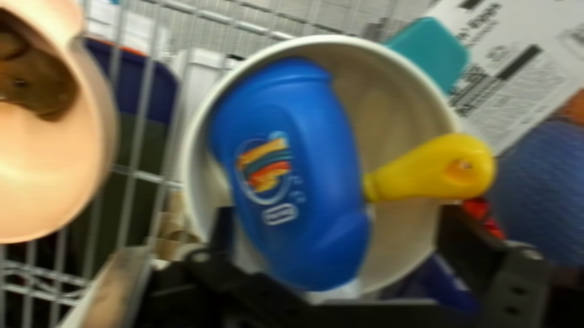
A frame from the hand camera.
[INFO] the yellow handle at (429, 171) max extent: 1.8 in.
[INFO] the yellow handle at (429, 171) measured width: 0.9 in.
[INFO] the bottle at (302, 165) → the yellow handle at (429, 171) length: 2.0 in.
